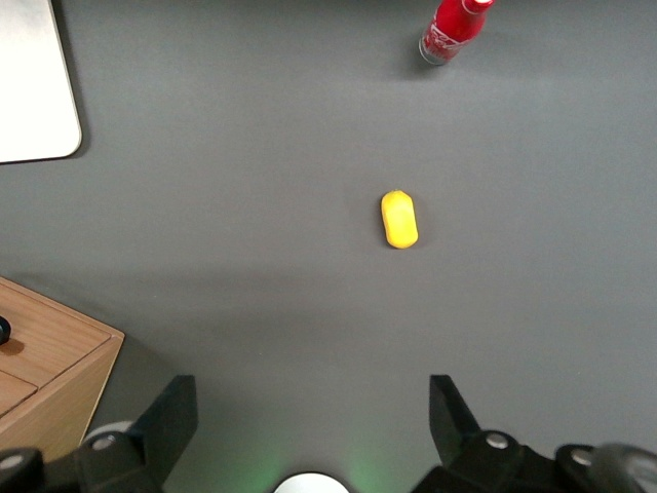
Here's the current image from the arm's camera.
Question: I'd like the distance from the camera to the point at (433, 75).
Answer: The point at (433, 75) sits about 21.0 inches away.

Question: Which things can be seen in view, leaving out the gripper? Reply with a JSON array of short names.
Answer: ["red bottle", "small yellow object", "wooden box or cabinet", "silver flat object with a rounded corner", "white round object", "grey surface"]

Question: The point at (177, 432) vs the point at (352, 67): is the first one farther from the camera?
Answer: No

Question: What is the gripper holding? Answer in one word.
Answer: Nothing

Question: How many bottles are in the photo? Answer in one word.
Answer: One

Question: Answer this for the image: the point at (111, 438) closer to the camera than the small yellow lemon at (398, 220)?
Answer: Yes

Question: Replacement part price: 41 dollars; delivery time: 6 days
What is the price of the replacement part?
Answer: The replacement part costs 41 dollars.

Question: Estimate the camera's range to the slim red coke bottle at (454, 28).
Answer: About 15.9 inches from the camera.

